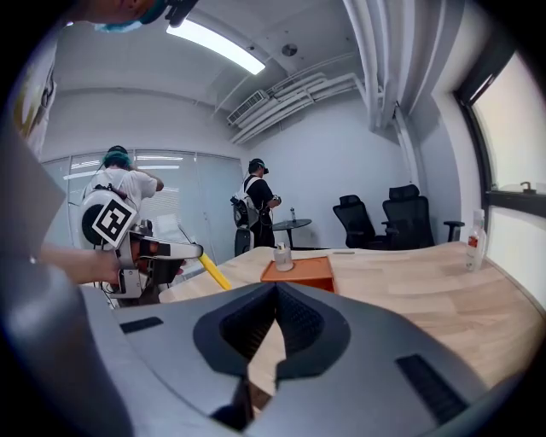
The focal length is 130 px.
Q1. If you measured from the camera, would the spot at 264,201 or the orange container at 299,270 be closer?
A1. It's the orange container at 299,270.

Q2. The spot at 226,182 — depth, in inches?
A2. The spot at 226,182 sits about 102 in away.

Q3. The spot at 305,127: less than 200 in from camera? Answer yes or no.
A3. yes

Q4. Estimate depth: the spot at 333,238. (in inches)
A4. It's roughly 87 in from the lens.

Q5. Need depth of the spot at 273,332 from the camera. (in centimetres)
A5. Close to 27 cm.

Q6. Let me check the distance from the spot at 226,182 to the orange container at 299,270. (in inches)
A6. Roughly 103 in in a straight line.

